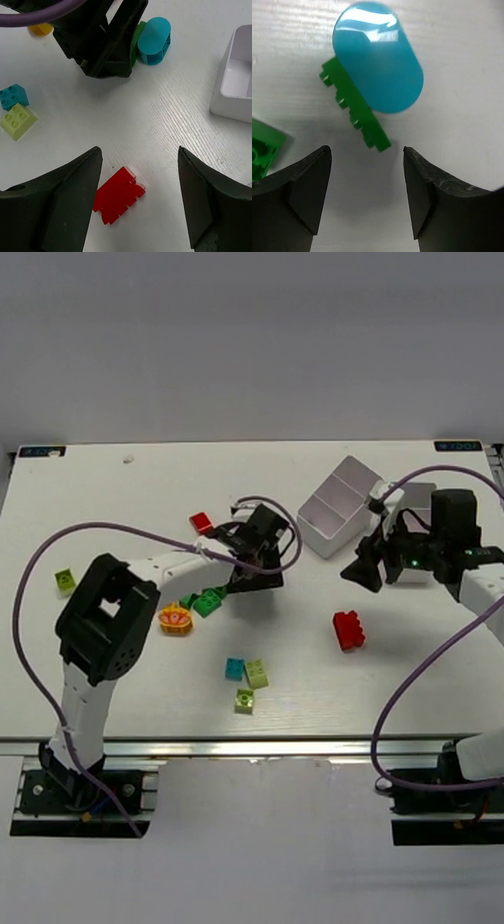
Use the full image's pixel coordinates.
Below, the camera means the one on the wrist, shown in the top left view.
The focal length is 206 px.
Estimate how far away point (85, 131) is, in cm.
30.8
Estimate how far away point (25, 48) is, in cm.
35.0
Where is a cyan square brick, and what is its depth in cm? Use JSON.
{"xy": [12, 96], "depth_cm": 31.1}
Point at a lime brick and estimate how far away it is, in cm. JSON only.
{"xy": [18, 119], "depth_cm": 30.2}
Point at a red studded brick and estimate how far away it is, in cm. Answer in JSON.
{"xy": [117, 195], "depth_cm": 25.4}
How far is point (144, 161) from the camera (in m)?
0.290
